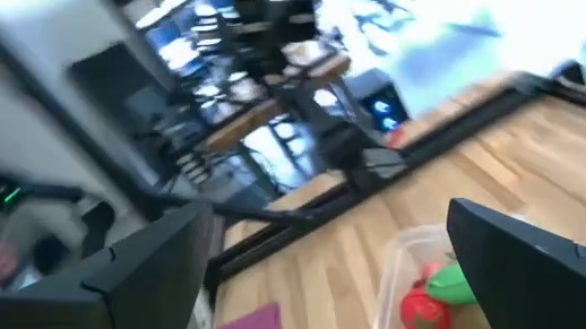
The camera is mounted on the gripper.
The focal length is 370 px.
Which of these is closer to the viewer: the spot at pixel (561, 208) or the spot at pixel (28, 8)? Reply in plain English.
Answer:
Between the spot at pixel (28, 8) and the spot at pixel (561, 208), the nearer to the camera turns out to be the spot at pixel (561, 208).
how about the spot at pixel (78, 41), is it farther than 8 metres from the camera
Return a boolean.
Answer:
False
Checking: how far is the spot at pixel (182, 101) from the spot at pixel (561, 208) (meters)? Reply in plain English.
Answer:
The vector from the spot at pixel (182, 101) to the spot at pixel (561, 208) has a length of 2.11 metres.
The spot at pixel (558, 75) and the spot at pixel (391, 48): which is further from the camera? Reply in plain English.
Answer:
Ranking the spot at pixel (558, 75) and the spot at pixel (391, 48) by depth, the farther comes out as the spot at pixel (391, 48).
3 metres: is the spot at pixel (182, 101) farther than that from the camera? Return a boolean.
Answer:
False
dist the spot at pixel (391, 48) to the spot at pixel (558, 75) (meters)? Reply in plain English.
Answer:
The 3D distance between the spot at pixel (391, 48) and the spot at pixel (558, 75) comes to 3.22 metres.
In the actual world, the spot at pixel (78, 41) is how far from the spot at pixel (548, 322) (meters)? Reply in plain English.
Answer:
In the real scene, the spot at pixel (78, 41) and the spot at pixel (548, 322) are separated by 4.13 metres, point to point.
